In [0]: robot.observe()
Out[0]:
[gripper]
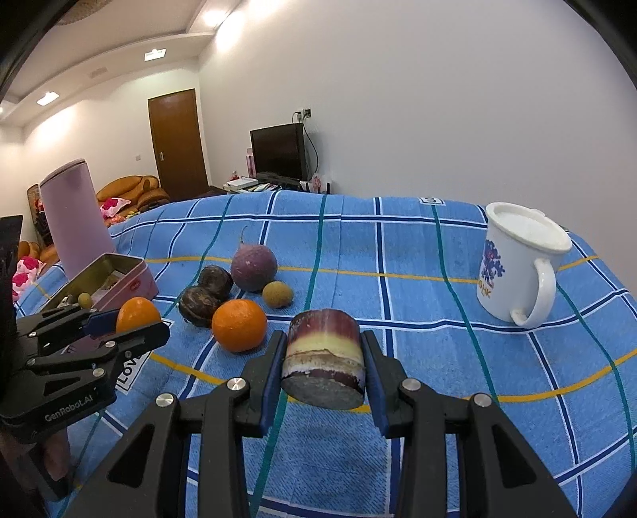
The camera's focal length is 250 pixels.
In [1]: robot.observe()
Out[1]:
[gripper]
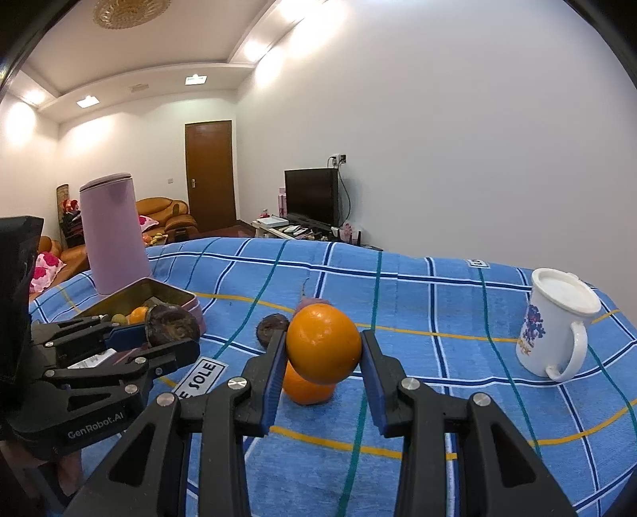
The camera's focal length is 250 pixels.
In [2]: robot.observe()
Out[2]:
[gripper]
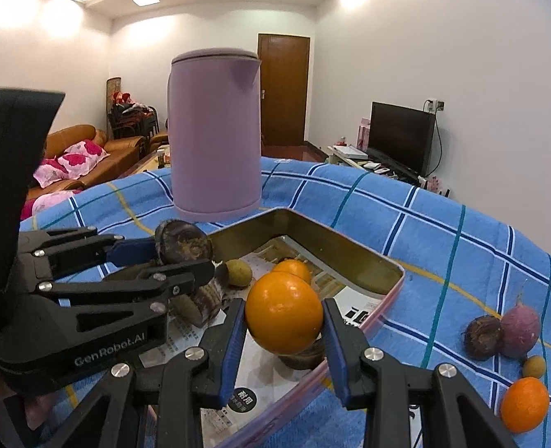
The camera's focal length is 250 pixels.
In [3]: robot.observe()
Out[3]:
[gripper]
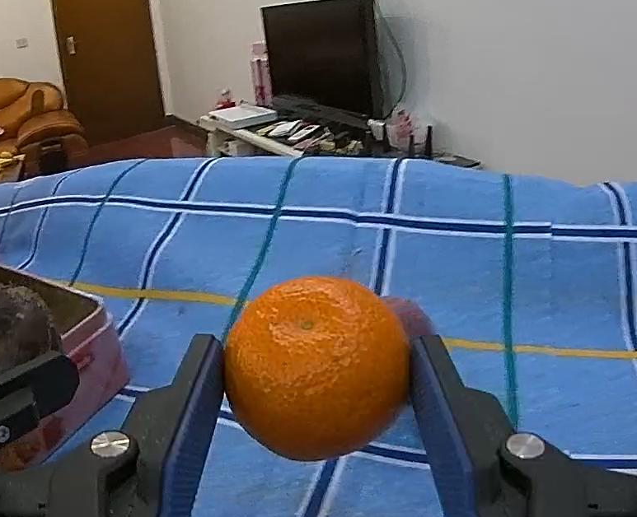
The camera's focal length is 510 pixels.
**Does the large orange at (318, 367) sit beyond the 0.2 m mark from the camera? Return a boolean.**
false

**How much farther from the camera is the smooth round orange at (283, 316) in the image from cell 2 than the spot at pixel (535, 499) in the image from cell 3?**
0.033 m

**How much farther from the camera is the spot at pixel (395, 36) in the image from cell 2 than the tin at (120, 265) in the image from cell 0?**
1.310 m

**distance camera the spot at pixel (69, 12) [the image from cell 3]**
3.538 m

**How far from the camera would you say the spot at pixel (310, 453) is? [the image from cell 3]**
0.109 m

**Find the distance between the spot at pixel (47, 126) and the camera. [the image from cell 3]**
3.008 m

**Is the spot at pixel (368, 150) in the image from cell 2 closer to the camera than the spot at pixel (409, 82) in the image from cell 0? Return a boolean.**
false

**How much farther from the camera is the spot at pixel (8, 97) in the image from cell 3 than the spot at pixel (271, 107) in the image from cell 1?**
0.732 m

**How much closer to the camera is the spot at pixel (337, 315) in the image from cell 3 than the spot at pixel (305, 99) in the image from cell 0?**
1.366 m

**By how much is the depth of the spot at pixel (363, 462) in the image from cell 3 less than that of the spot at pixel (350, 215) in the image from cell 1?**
1.608 m

